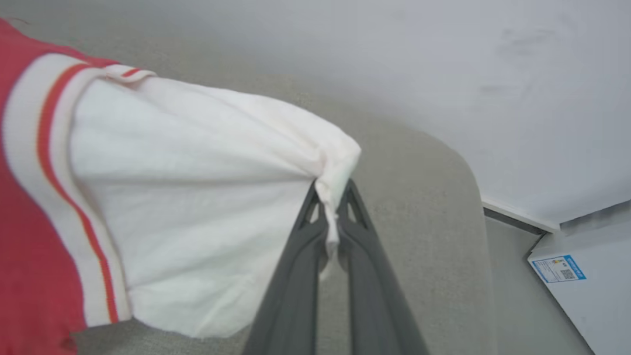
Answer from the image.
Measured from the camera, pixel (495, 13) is 0.388 m away.
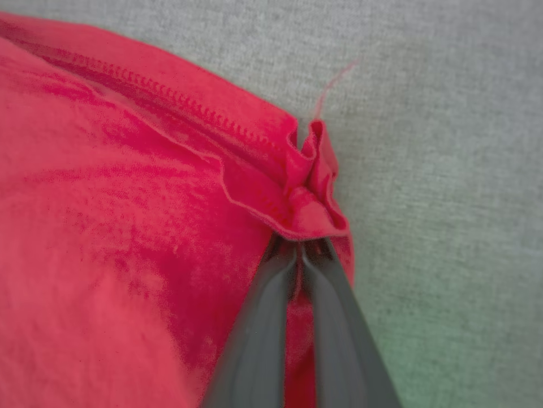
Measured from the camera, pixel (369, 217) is 0.100 m away.
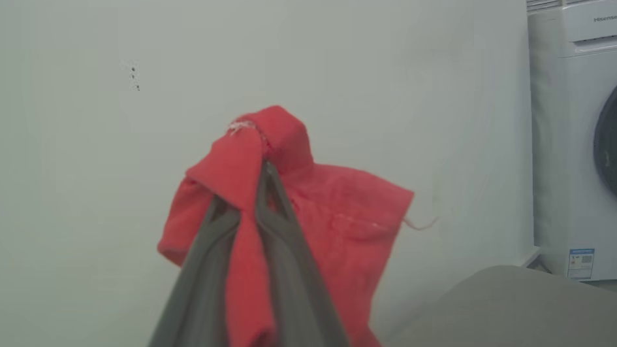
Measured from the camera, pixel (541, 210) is 1.135 m away.
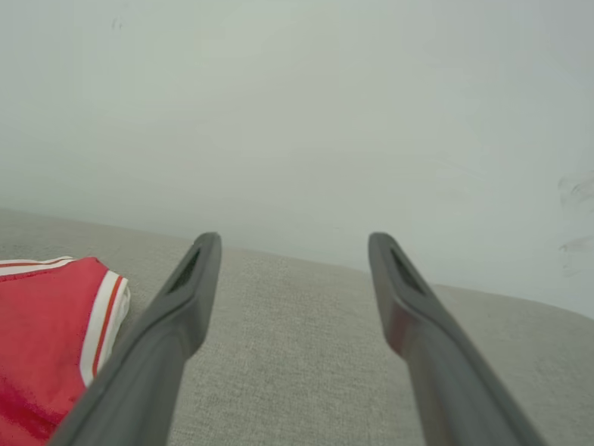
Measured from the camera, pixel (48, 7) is 0.557 m away.
